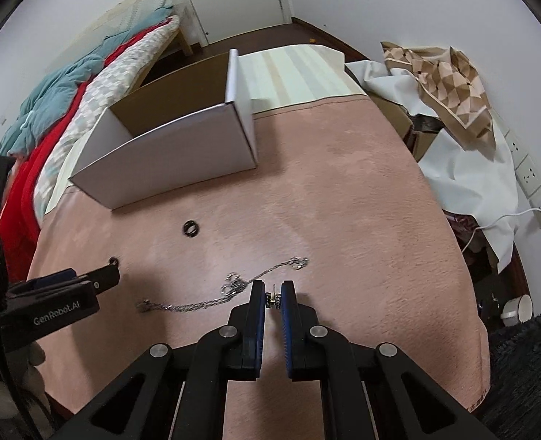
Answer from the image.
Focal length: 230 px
Of the pink cloth located at [347, 208] and the spot at pixel [256, 79], the one sitting further away is the spot at pixel [256, 79].
distance from the small earring located at [273, 300] to the pink cloth located at [347, 208] is roughly 8.5 centimetres
The distance from the camera to the spot at pixel [198, 78] comes out to 21.0 centimetres.
The depth of the small earring located at [273, 300] is 13.0 centimetres.
